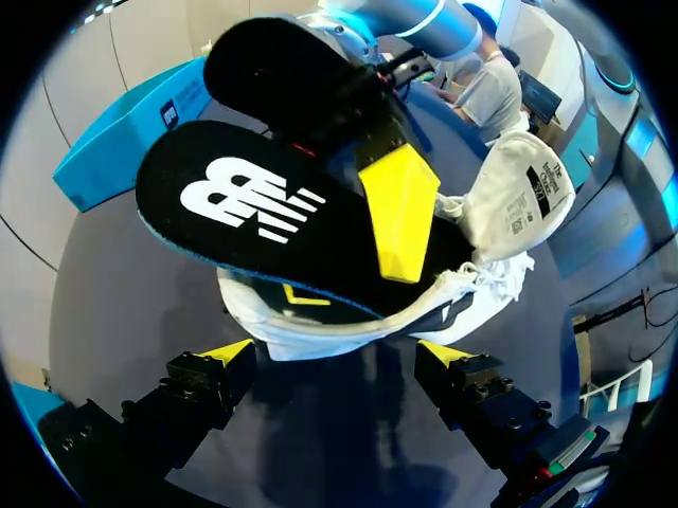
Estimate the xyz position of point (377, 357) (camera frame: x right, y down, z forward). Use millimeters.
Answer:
(36, 87, 184)

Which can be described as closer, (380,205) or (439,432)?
(380,205)

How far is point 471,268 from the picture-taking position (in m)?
0.115

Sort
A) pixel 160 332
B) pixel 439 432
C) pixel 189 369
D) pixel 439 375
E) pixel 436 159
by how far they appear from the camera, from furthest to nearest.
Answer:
1. pixel 436 159
2. pixel 160 332
3. pixel 439 432
4. pixel 439 375
5. pixel 189 369

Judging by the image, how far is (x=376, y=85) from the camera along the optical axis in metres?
0.087

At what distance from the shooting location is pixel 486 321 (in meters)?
0.201

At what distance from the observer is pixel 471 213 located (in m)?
0.129

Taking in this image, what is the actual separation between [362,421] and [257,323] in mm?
134

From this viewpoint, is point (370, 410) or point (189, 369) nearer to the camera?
point (189, 369)

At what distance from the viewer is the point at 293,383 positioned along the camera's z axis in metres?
0.170

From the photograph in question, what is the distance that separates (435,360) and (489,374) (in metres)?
0.030

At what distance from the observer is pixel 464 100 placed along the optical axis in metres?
0.635

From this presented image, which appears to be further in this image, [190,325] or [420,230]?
[190,325]

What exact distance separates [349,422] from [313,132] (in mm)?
218

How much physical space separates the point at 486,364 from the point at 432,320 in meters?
0.069

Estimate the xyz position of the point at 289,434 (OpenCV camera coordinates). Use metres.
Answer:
(-0.041, 0.152, 0.147)

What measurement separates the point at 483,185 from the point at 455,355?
0.104m

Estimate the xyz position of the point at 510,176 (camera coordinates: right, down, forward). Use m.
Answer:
(0.102, -0.049, 0.096)

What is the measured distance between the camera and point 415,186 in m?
0.074

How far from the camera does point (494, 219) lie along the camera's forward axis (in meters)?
0.112

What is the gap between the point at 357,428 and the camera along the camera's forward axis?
0.504 feet

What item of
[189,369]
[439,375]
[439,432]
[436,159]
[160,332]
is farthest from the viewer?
[436,159]

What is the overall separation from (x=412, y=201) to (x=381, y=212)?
0.012 m
